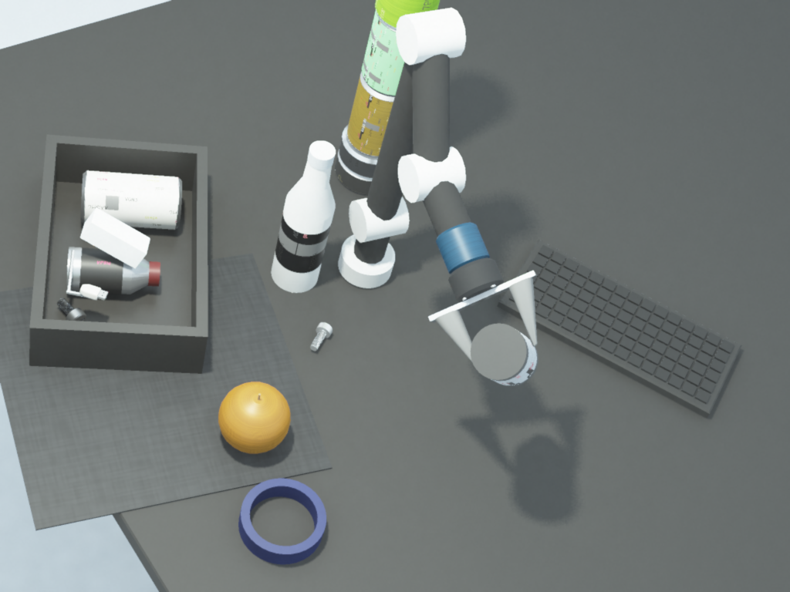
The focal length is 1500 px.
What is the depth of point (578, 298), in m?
1.953
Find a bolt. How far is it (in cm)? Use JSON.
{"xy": [322, 334], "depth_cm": 183.9}
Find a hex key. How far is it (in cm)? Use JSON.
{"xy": [70, 276], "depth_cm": 176.0}
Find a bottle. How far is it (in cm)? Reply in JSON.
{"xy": [110, 272], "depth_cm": 178.6}
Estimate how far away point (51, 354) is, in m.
1.727
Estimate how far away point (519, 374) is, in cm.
156.4
